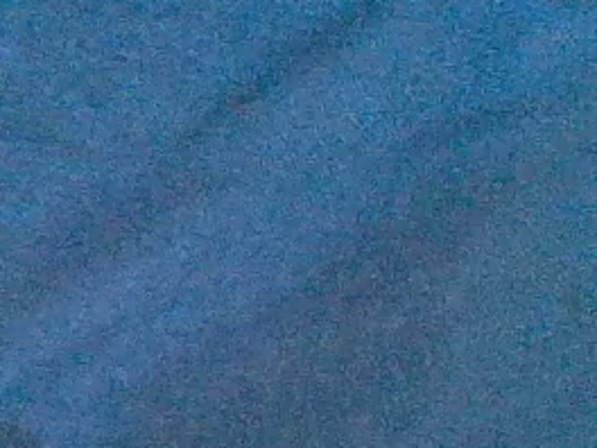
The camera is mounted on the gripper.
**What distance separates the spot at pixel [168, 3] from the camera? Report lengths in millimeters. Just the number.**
249

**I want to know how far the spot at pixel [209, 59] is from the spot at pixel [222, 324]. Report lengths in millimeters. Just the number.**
73

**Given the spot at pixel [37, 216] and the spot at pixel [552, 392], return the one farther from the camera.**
spot at pixel [552, 392]

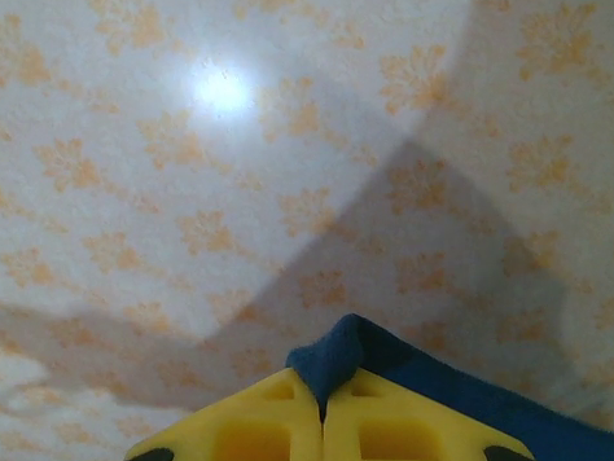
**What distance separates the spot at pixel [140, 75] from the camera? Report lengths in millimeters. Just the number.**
356

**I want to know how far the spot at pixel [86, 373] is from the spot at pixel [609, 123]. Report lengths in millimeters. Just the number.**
588

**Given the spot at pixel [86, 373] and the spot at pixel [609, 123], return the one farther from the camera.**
spot at pixel [86, 373]

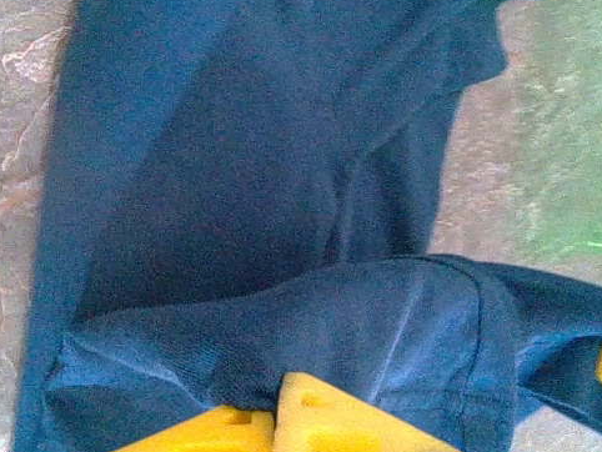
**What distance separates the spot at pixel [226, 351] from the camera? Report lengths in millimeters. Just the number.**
103

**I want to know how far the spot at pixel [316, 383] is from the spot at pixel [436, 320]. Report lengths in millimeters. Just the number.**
79

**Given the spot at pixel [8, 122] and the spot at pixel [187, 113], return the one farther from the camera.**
spot at pixel [187, 113]

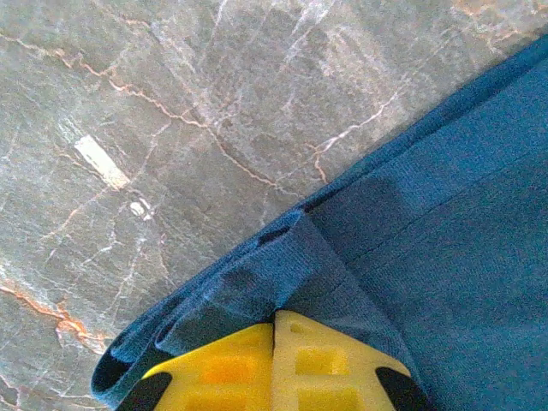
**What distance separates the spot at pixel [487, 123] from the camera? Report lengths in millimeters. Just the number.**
79

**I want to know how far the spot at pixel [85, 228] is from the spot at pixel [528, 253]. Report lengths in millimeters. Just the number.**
123

